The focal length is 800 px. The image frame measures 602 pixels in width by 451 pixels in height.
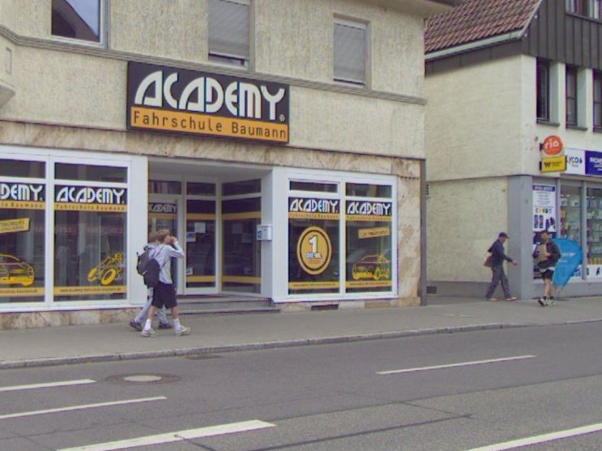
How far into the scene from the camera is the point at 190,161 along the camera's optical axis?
16.2 m

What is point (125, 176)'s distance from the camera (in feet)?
47.8

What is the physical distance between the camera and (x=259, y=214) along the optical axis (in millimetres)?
17045

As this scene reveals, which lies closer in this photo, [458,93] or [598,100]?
[458,93]

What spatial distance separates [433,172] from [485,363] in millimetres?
14893

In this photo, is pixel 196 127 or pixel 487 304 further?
pixel 487 304

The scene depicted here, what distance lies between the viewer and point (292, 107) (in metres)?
17.4

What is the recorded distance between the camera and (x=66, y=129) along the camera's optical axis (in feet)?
45.0

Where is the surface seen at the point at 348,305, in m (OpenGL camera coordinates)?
(0.95, -1.65, -17.66)

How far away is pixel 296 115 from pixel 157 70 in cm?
368

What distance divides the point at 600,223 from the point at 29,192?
18.3 metres

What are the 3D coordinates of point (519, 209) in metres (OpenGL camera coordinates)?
(5.64, 0.41, -22.90)

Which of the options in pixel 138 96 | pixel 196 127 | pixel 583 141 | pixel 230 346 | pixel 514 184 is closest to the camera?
pixel 230 346

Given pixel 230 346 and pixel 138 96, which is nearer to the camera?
pixel 230 346

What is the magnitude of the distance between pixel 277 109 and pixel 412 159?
441cm

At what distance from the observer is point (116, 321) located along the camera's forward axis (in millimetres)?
13570

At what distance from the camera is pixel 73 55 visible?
13.8 meters

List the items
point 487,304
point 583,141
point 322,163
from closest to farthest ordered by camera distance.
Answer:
point 322,163, point 487,304, point 583,141

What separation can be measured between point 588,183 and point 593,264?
3.06m

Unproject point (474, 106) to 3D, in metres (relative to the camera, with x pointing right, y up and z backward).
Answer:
(4.66, 3.17, -23.71)

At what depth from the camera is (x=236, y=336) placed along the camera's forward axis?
12.4 metres

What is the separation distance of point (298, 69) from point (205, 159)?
126 inches

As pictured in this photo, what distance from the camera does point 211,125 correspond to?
15732 millimetres
